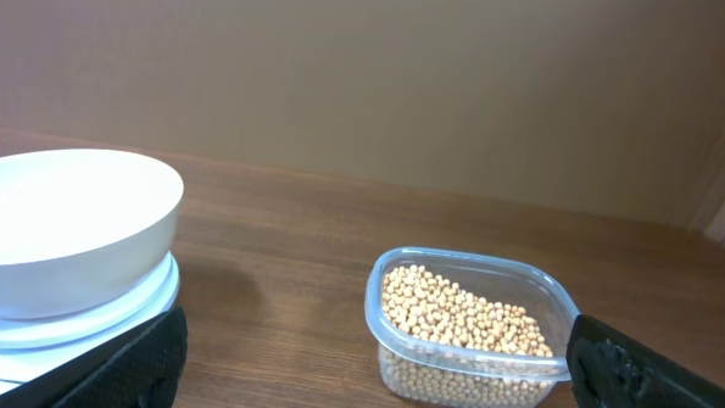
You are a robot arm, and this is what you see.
how far forward must the claw go to be level with the bowl at 85,201
[metres]
0.244 meters.
How far laterally do the gripper fingers have to travel to be aligned with the bowl at 85,201 in metres?
Left 0.267 meters.
